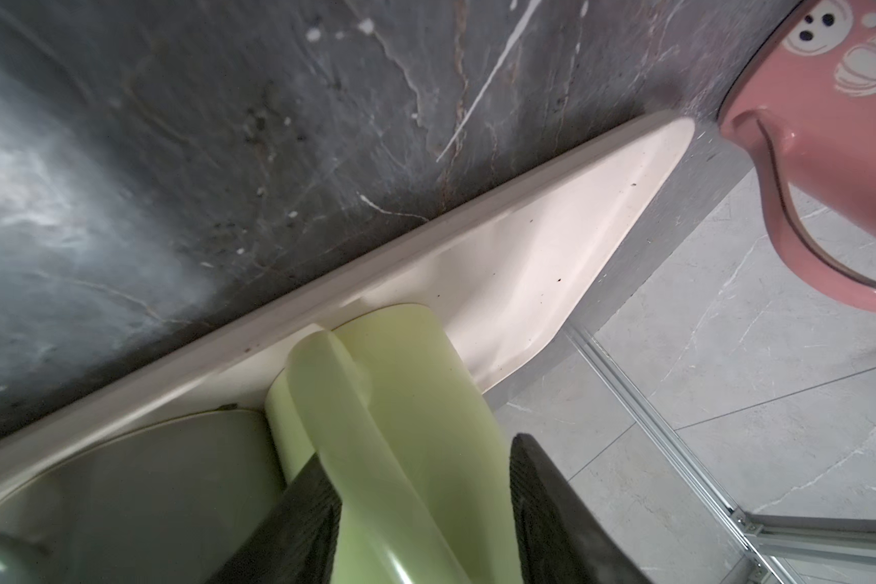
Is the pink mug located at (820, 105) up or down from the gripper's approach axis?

up

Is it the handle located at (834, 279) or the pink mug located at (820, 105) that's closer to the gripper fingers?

handle

